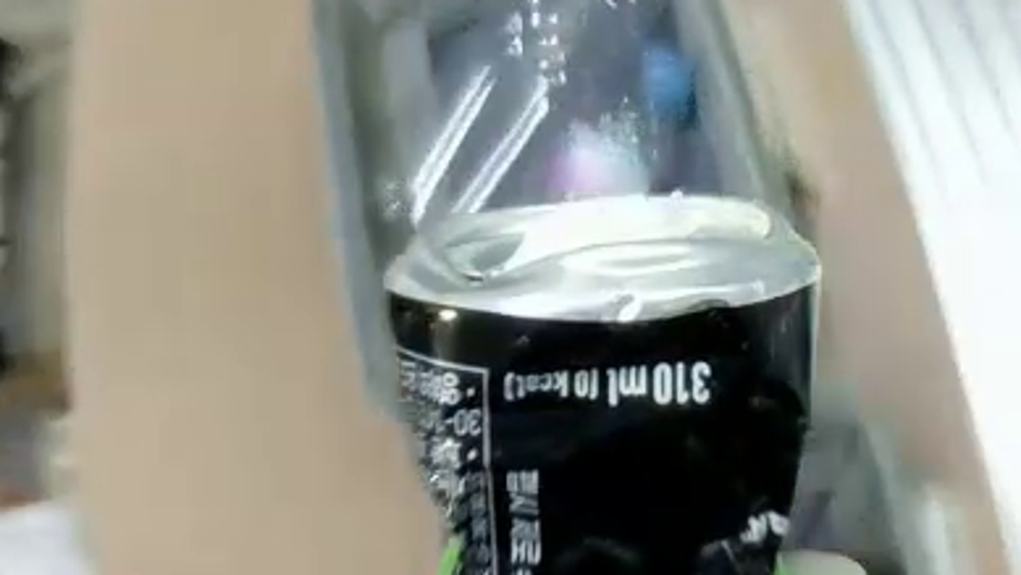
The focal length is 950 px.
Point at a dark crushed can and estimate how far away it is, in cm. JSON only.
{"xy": [607, 358], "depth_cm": 9.8}
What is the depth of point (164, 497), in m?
0.610
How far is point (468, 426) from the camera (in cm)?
10.1
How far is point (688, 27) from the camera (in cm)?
52.9
